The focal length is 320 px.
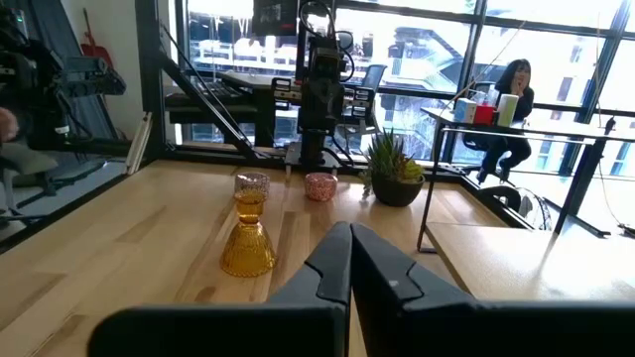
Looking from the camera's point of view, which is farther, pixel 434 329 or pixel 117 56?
pixel 117 56

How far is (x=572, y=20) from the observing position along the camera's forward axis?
3.416 metres

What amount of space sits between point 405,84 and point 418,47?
1.341 ft

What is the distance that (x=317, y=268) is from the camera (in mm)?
71

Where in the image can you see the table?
(541, 128)

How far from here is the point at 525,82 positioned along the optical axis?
2.528m

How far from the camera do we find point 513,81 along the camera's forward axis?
249.7 centimetres

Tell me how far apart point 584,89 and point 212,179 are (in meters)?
4.402

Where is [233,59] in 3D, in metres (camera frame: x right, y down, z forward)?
(-0.910, -1.238, 3.281)

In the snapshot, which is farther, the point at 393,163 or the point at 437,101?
the point at 437,101

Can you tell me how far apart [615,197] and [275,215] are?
4.223 meters

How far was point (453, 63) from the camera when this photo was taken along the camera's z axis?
348.6 centimetres

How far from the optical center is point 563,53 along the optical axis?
11.403ft

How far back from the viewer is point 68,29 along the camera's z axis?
2.378 metres

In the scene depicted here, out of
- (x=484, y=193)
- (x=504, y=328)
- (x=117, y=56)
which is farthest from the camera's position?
(x=117, y=56)

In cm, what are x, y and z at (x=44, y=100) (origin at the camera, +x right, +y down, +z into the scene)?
(-60.1, -17.1, 68.7)

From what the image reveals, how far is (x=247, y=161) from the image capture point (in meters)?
0.773

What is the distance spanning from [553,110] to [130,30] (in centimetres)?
439.7
